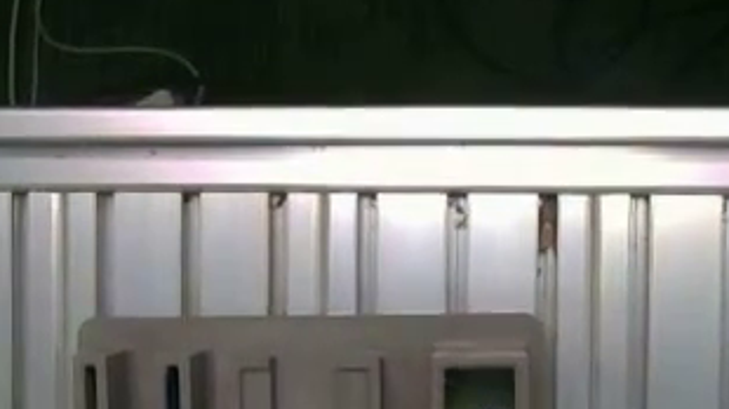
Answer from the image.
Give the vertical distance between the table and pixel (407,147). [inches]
around 0.0 in
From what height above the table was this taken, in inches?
around 16.2 in
